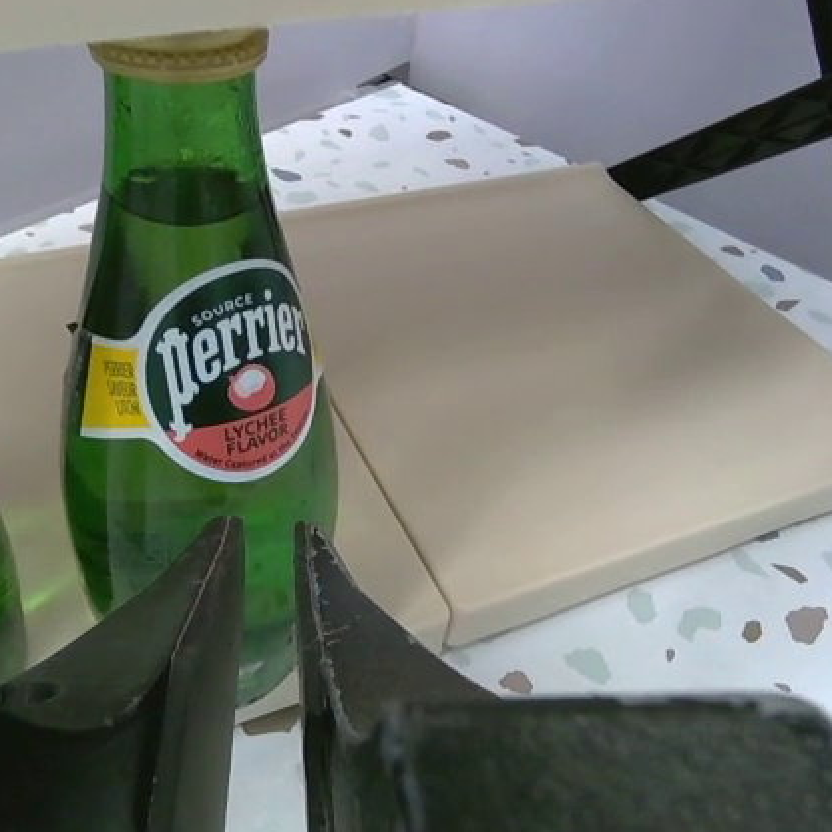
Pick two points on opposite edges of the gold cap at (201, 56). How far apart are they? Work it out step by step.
Physical span ~ 2.5 cm
Opposite edges: (99, 64), (266, 51)
Apparent span = sqrt((266 - 99)**2 + (64 - 51)**2) = 168 px
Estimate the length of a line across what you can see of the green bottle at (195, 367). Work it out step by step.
Physical span ~ 5.1 cm
Opposite edges: (70, 367), (319, 367)
Apparent span = 319 - 70 = 249 px
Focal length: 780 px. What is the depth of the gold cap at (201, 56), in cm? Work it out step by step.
Distance = focal length * physical span / apparent span = 780 * 2.5 / 168 = 11.6 cm
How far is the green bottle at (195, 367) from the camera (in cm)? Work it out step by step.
Distance = focal length * physical span / apparent span = 780 * 5.1 / 249 = 16.0 cm
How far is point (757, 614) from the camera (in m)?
0.287
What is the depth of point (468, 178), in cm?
50.5
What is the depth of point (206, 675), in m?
0.094
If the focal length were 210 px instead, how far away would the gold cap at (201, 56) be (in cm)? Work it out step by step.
Distance = focal length * physical span / apparent span = 210 * 2.5 / 168 = 3.1 cm
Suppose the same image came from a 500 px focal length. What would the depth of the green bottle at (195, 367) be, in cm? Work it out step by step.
Distance = focal length * physical span / apparent span = 500 * 5.1 / 249 = 10.2 cm
